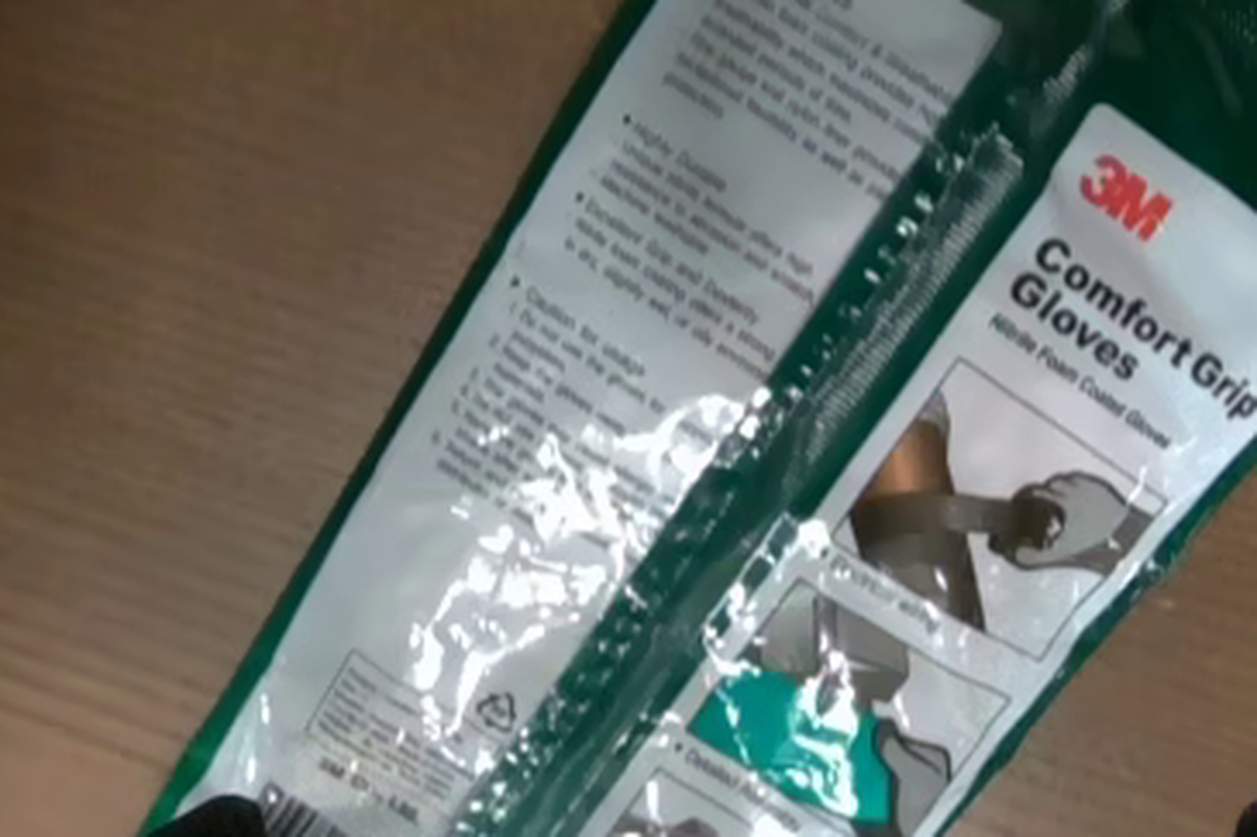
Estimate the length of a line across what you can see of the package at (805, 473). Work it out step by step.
Actual span: about 13.1 cm
Endpoints: (507, 214), (1056, 690)
Apparent span = sqrt((1056 - 507)^2 + (690 - 214)^2) = 727 px
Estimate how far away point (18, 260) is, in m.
0.205
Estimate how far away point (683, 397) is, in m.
0.192
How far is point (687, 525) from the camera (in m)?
0.198
